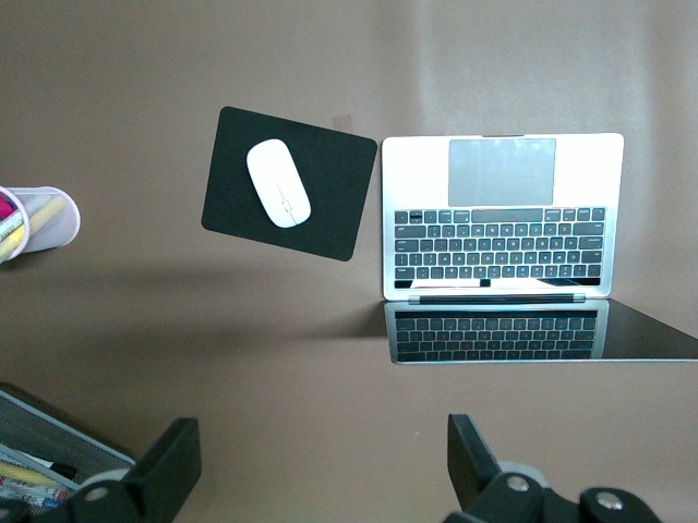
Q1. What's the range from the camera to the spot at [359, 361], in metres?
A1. about 0.585 metres

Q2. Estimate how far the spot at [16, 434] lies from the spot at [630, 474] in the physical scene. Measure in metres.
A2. about 0.864 metres

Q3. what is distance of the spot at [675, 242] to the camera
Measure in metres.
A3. about 0.546 metres

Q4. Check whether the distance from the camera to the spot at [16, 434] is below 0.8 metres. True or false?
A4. true

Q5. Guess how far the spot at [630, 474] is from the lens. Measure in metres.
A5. about 0.601 metres

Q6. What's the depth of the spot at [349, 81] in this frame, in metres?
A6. about 0.525 metres

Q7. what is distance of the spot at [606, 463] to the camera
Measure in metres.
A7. about 0.599 metres

